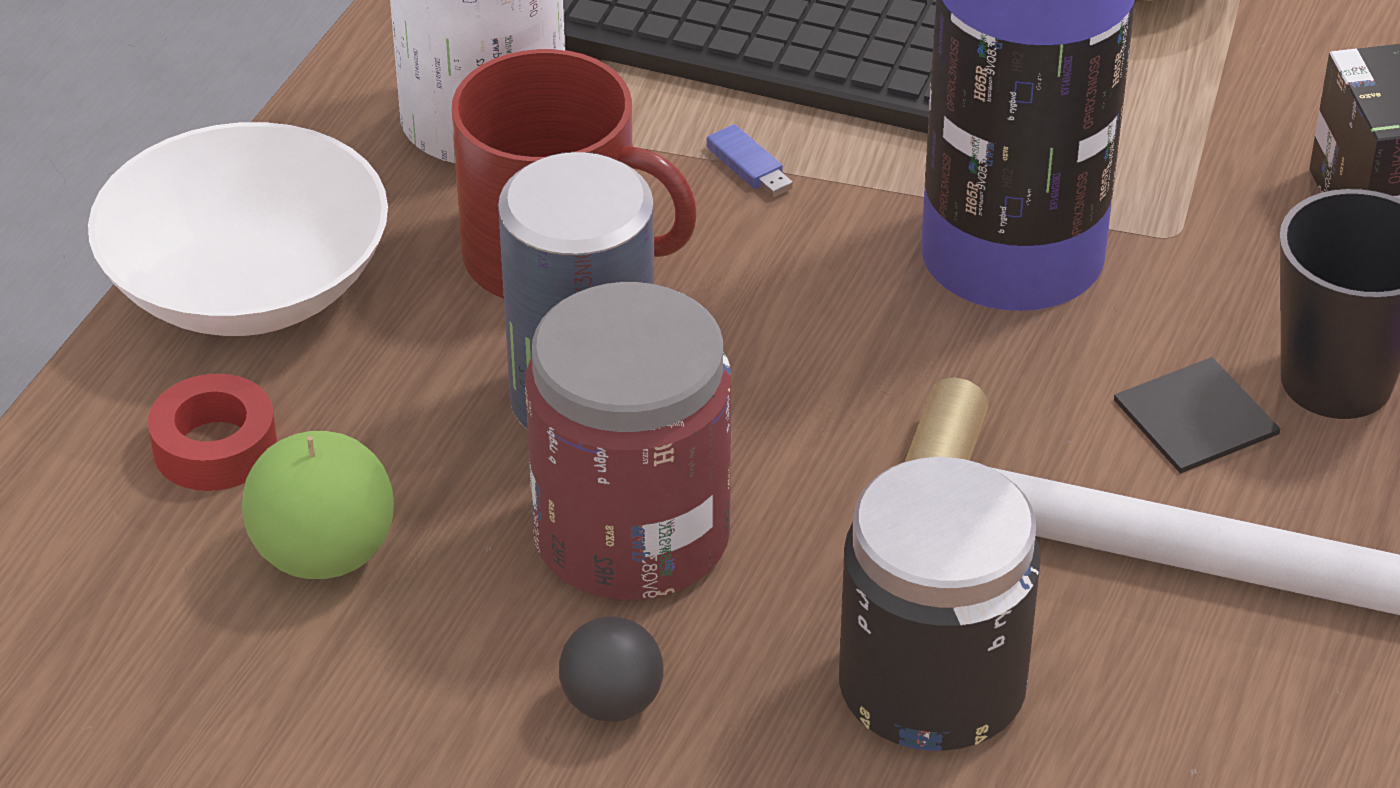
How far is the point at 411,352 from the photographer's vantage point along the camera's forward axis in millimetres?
1449

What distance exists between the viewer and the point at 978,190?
1.43 meters

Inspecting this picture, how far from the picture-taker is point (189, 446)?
1377 mm

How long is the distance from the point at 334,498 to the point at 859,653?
0.755 ft

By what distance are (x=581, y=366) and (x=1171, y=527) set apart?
264 mm

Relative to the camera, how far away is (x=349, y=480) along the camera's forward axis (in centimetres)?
131.2

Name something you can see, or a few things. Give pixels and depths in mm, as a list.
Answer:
- bowl (238, 226): 1506 mm
- plug (749, 160): 1536 mm

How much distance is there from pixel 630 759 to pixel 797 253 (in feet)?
1.05

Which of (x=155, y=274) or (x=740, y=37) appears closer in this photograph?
(x=155, y=274)

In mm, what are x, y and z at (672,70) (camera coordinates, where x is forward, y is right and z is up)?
(1593, -14, 164)

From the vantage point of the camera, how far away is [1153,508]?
52.76 inches

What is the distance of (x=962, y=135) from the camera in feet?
4.63

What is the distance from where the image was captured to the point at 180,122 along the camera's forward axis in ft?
9.22

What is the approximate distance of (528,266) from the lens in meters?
1.33

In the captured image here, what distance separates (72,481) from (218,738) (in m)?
0.17

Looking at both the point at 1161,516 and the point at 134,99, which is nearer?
the point at 1161,516

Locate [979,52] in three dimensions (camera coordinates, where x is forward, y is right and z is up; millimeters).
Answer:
(1376, 122, 149)

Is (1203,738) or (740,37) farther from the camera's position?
(740,37)
